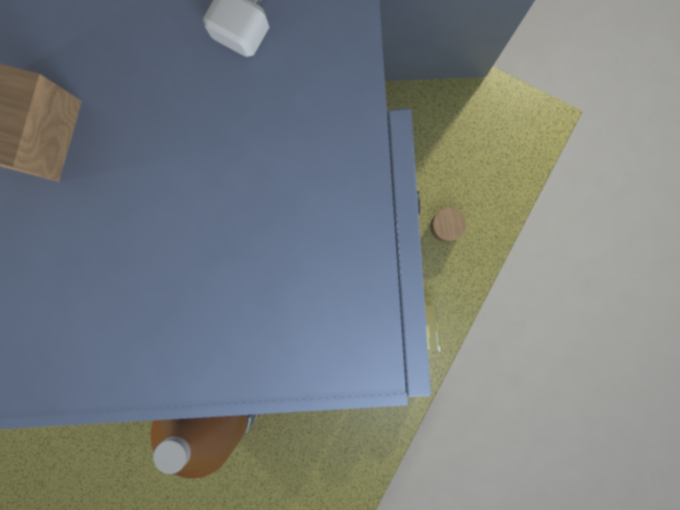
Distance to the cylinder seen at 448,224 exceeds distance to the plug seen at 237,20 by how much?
Close to 19.1 in.
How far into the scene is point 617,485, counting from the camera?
65.0 in or so.
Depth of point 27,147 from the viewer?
Somewhere near 13.5 in.
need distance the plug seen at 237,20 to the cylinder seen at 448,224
21.1 in or so.
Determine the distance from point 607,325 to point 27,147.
Roughly 63.4 in in a straight line.
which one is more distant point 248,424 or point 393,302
Point 248,424 is more distant.
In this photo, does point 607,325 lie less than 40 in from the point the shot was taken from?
No.
